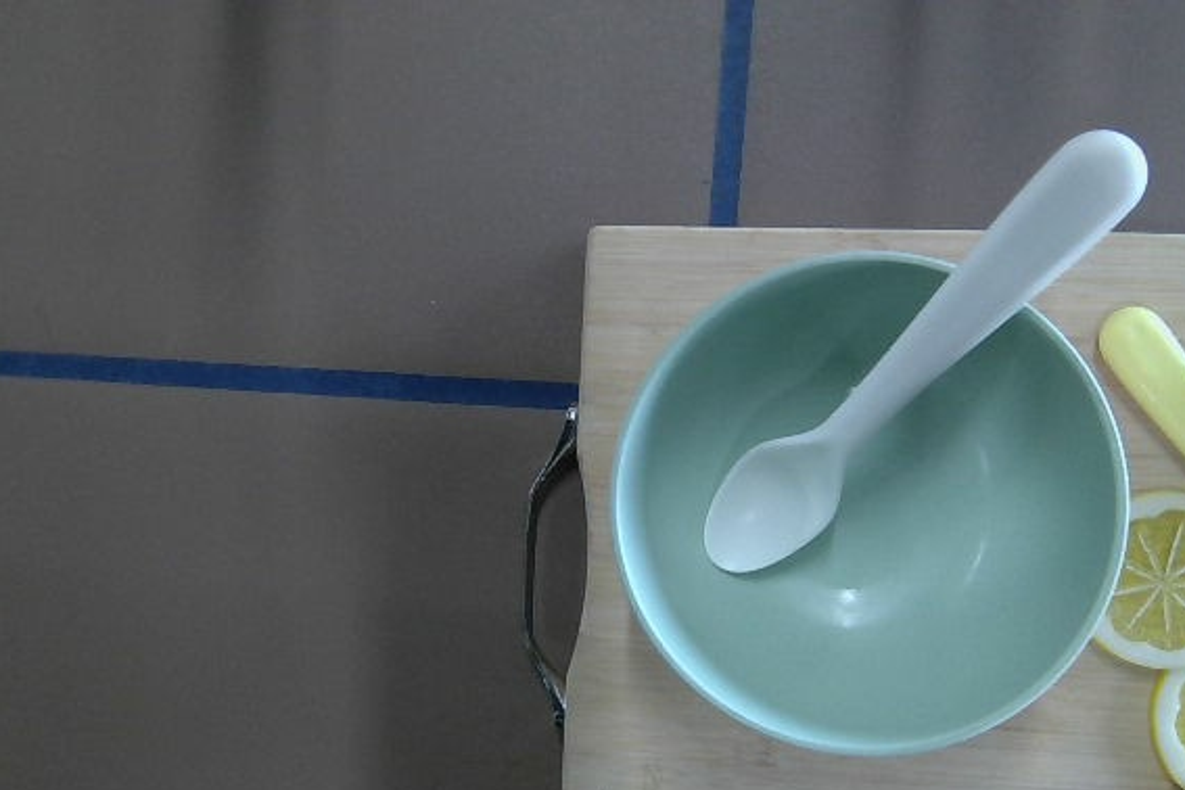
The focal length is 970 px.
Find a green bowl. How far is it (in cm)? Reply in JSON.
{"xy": [954, 590], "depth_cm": 29.4}
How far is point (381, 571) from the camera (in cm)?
36.6
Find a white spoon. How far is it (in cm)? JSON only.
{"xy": [776, 500], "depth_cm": 30.1}
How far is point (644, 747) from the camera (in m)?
0.342
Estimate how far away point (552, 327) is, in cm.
35.6
